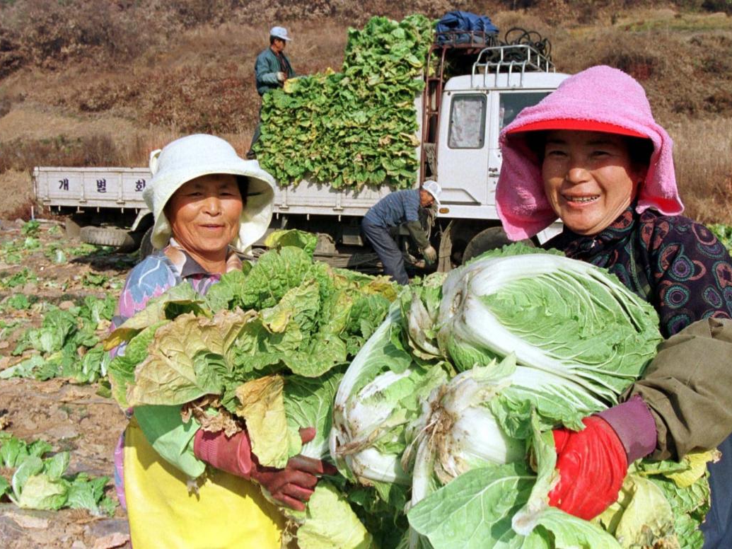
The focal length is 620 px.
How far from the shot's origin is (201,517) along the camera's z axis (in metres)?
2.17

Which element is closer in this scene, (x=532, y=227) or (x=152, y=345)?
(x=152, y=345)

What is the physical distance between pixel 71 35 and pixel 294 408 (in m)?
50.4

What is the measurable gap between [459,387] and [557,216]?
3.12ft

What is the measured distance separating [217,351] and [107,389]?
648mm

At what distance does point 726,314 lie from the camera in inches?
63.5

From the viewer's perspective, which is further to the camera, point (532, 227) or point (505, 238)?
point (505, 238)

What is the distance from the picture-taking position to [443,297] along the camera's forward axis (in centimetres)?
172

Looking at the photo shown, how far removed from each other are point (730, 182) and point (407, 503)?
48.4ft

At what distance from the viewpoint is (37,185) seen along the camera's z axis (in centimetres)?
1398

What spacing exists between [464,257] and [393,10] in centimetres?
4181

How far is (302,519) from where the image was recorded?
78.0 inches

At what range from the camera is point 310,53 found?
36.8 metres

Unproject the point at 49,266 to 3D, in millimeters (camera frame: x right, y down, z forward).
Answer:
(-6802, -175, 13768)

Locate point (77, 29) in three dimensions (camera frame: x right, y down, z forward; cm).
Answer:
(-2024, -1722, 4489)

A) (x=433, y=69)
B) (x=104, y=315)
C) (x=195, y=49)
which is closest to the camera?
(x=104, y=315)

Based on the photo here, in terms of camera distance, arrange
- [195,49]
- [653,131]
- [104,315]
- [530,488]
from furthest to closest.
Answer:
[195,49], [104,315], [653,131], [530,488]

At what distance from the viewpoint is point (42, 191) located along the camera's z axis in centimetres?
1393

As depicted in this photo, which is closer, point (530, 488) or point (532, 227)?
point (530, 488)

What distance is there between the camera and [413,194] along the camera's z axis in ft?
32.1

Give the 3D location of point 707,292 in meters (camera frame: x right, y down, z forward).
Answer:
(0.92, 0.05, 1.64)

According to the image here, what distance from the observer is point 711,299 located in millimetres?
1631

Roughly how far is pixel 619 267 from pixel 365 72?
9.70 metres
